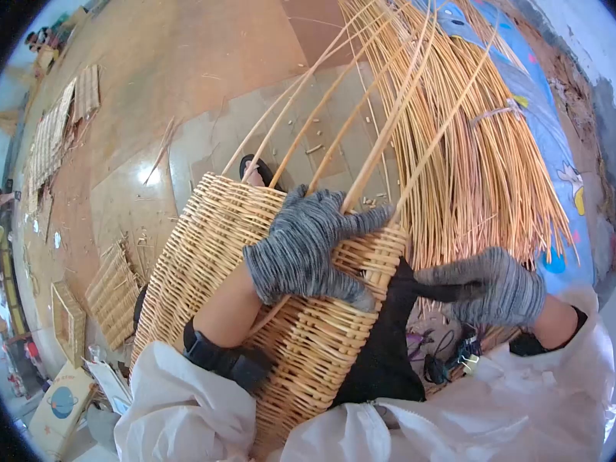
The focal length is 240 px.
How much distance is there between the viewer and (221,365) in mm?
203

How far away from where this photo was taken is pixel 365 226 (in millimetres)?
219

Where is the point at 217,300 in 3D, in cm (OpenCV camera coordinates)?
(-9.4, 7.0, 22.2)

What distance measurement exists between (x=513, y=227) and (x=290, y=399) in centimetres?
65.8

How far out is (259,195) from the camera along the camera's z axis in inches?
12.41

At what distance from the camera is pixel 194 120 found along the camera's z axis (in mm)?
703

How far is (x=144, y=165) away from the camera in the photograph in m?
0.743

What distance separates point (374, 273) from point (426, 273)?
0.171 ft

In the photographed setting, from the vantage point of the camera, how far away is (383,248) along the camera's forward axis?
0.740 feet

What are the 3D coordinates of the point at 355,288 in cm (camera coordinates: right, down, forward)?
(4.2, 5.2, 20.6)

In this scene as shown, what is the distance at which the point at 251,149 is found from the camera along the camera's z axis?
743 millimetres

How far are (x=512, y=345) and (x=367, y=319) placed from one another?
218 millimetres

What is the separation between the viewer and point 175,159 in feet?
2.337

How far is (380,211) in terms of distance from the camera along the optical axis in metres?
0.225

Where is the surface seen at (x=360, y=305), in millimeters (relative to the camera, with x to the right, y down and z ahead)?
(47, 68, 203)
